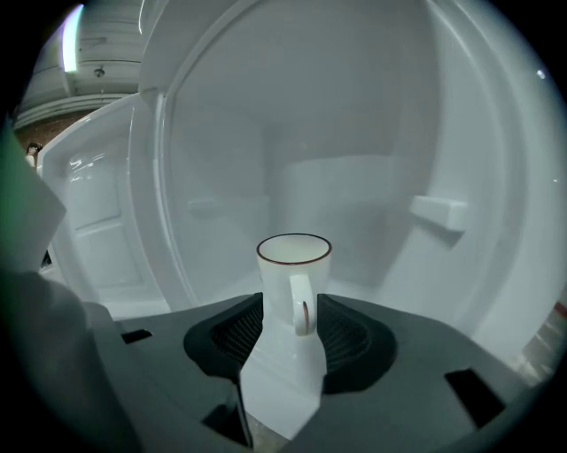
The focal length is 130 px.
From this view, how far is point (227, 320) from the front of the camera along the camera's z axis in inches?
2.21

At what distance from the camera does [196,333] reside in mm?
45

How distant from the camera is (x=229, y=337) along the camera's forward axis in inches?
2.23

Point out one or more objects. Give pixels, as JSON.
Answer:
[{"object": "cup", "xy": [294, 265]}]
